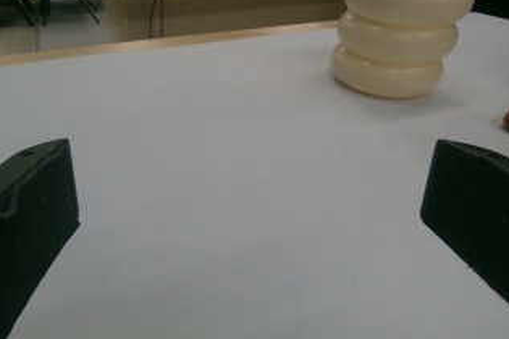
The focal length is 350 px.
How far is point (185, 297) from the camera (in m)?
0.156
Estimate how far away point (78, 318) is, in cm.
14.6
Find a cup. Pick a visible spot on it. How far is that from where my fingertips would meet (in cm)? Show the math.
Where the fingertips would meet: pixel (243, 151), depth ≈ 11.2 cm
Cup: pixel (403, 31), depth ≈ 29.4 cm
Forward = object depth - fingertip depth = 29.4 - 11.2 = 18.2 cm
Right of the fingertips ≈ 15.2 cm
Down from the fingertips ≈ -9.9 cm
Total distance = sqrt(forward^2 + right^2 + down^2) = sqrt(18.2^2 + 15.2^2 + (-9.9)^2) = 25.7 cm
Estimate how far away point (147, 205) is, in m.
0.204
